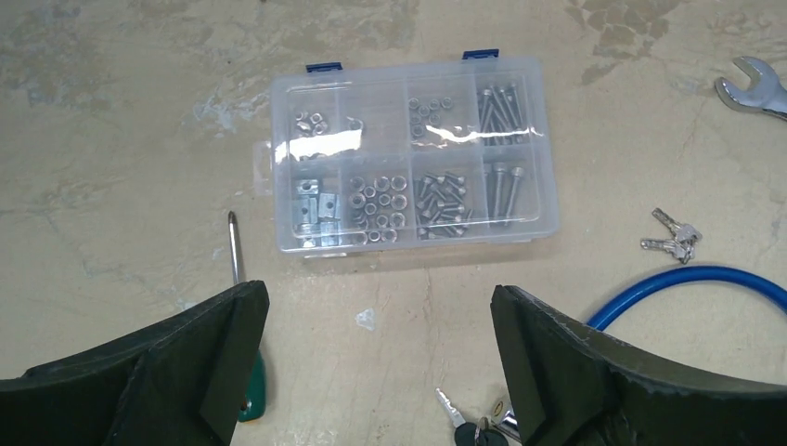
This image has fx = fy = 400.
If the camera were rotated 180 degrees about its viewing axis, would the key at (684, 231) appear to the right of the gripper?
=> no
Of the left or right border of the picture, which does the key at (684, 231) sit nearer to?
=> right
